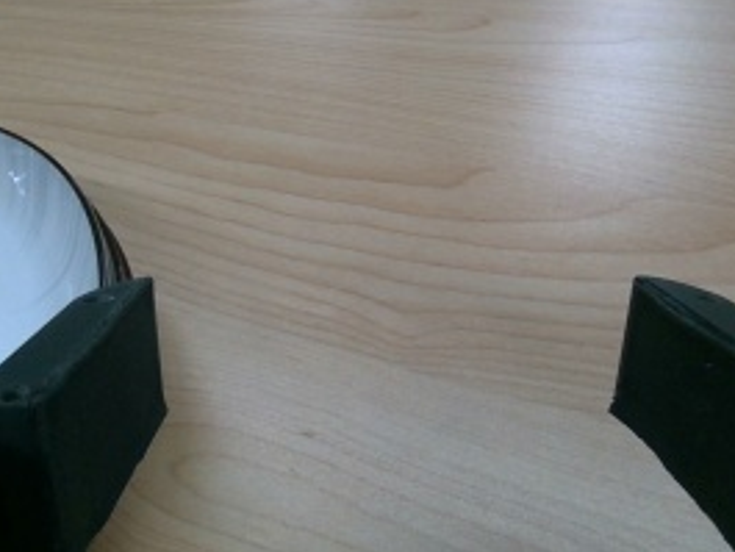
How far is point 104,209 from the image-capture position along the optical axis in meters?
0.212

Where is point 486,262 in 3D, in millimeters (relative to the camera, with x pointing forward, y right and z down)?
(191, 37, -4)

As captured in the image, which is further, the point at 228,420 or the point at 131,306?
the point at 228,420

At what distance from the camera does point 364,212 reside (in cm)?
20.6

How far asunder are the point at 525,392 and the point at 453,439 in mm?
24

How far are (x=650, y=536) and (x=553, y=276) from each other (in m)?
0.076

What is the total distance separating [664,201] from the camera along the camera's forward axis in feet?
0.667

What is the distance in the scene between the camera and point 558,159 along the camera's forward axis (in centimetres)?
21.8

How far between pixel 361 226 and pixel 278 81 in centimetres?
9.0

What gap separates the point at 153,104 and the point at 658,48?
0.212 m

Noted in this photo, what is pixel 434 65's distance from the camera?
0.255 m

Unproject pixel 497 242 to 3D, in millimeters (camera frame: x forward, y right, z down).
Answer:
(196, 41, -11)

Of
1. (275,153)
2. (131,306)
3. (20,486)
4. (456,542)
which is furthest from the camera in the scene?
(275,153)

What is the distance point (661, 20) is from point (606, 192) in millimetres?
113

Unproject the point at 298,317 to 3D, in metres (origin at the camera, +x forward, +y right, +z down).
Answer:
(0.182, -0.021, 0.013)

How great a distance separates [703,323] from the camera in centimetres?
8.2

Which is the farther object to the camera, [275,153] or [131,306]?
[275,153]

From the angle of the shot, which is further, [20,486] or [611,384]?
[611,384]

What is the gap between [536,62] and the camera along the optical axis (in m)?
0.253

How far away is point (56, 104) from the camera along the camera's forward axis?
0.251 metres

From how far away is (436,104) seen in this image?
0.785 ft

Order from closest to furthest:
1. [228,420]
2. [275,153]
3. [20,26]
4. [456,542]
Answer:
[456,542]
[228,420]
[275,153]
[20,26]

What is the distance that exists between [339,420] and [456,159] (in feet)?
0.352
